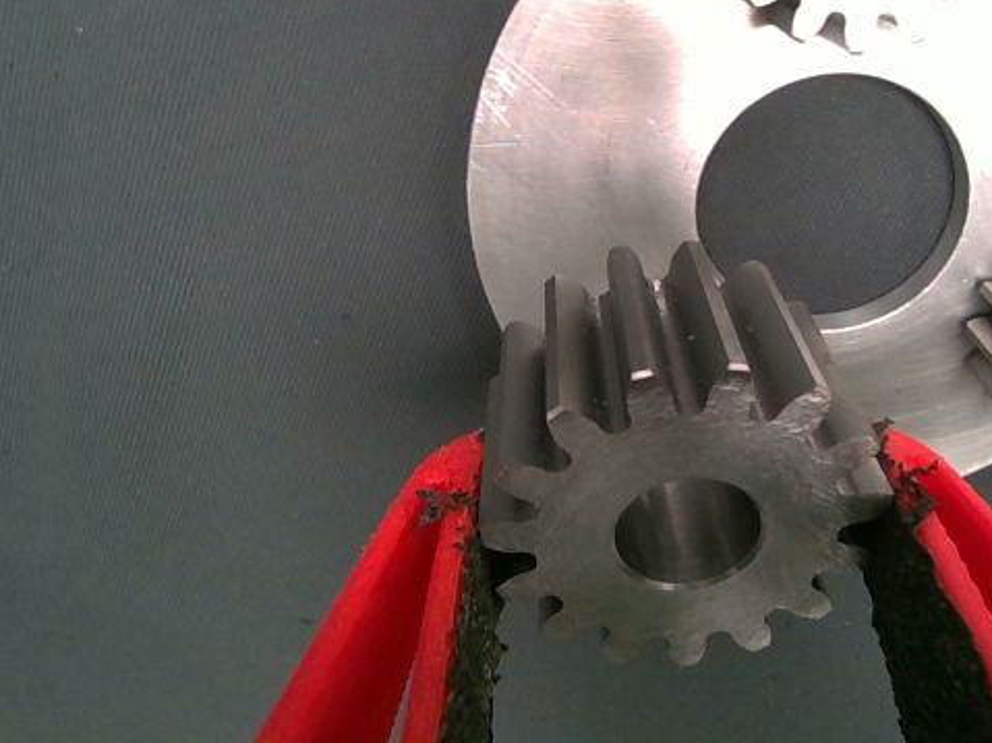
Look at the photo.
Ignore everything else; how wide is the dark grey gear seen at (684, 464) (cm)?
3.6 cm
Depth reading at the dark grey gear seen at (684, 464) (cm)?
7.7 cm
